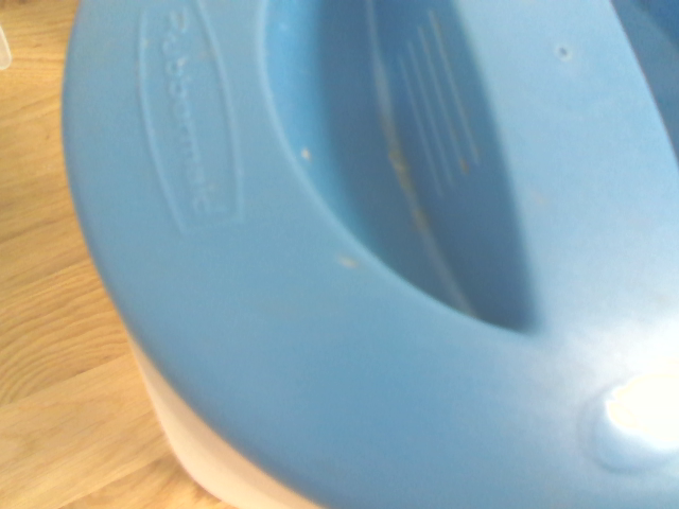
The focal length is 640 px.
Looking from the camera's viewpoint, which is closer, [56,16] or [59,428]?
[59,428]

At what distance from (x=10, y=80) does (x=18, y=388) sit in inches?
6.40

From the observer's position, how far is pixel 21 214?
323mm

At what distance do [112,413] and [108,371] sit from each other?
19 mm

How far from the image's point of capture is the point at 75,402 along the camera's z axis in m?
0.300

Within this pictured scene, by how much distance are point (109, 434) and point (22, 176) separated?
137 millimetres

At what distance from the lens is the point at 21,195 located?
0.326 m

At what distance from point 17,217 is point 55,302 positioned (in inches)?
1.89

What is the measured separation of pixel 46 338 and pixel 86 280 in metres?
0.033

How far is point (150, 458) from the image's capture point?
0.981 ft

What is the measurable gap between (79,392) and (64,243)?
7.5 centimetres

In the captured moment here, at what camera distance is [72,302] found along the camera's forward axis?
315 mm

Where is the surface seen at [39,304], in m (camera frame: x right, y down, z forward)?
(-0.144, 0.027, 0.311)

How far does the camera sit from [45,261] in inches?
12.53

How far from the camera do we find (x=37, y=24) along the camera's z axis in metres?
0.358

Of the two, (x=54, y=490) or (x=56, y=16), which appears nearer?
(x=54, y=490)

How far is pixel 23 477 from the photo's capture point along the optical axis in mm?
285

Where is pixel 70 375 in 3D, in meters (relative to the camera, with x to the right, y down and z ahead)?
(-0.126, 0.060, 0.304)

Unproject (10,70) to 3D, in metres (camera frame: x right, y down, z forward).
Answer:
(-0.175, -0.095, 0.344)

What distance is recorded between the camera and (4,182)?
0.326 meters
